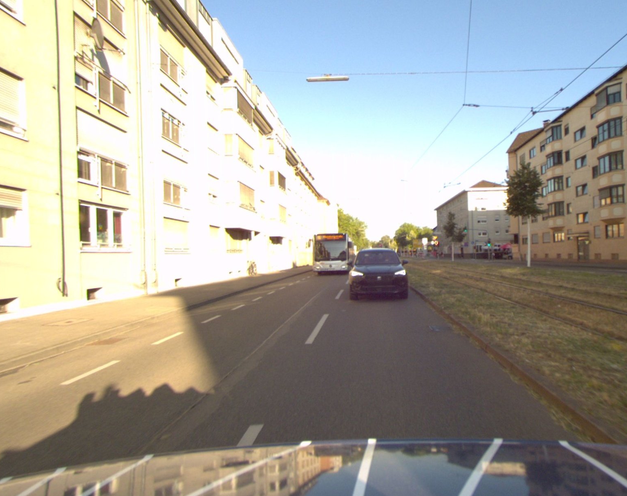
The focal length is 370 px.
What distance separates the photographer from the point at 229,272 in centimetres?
2311

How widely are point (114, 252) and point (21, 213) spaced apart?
343 cm

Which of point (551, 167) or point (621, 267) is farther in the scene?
point (551, 167)

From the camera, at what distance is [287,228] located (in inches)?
1353

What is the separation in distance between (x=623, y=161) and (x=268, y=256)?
30.0 metres

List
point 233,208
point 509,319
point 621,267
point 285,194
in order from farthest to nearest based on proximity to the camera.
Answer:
point 285,194 > point 621,267 > point 233,208 > point 509,319

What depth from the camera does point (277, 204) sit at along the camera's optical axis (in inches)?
1260

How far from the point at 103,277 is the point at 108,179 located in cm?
315

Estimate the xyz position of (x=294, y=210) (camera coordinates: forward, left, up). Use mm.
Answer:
(42144, 1650, 4052)

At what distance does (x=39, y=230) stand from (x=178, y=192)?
23.9ft

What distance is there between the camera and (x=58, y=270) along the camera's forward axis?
11091 mm

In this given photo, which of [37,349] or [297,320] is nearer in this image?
[37,349]

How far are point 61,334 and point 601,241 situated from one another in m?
37.7

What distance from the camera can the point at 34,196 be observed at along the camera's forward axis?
10.6 m

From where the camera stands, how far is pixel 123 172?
45.9 ft

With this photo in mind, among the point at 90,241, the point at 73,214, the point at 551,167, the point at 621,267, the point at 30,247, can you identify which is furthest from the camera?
the point at 551,167

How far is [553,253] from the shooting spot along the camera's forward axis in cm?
3887

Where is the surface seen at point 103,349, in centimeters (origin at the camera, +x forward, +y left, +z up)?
(778, 384, -193)

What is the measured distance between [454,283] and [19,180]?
50.1 ft

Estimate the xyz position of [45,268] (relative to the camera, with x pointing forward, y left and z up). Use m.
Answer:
(10.80, 6.66, -0.53)

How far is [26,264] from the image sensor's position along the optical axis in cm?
1029

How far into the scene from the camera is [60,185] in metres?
11.4

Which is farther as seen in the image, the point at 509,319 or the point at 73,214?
the point at 73,214
